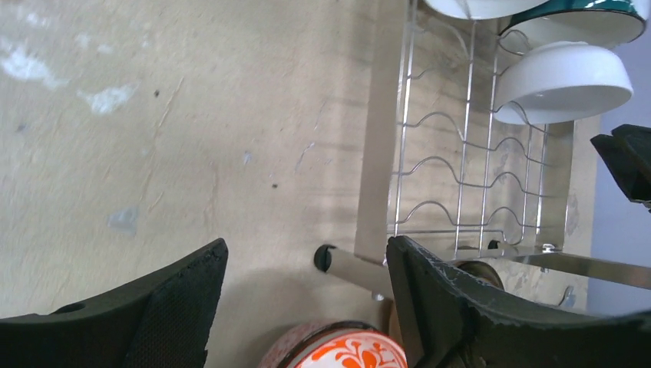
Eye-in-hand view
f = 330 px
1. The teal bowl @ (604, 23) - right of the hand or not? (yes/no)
yes
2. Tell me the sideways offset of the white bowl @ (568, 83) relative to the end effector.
204 mm to the right
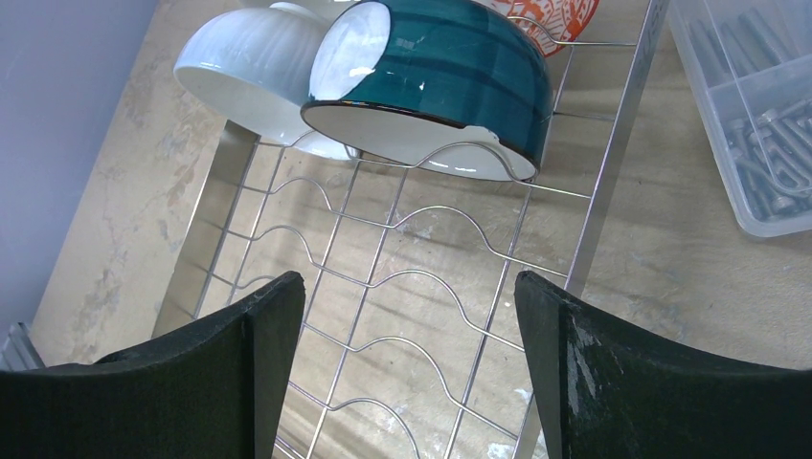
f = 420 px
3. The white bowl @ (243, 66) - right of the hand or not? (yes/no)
no
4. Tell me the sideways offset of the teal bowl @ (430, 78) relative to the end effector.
8 mm to the right
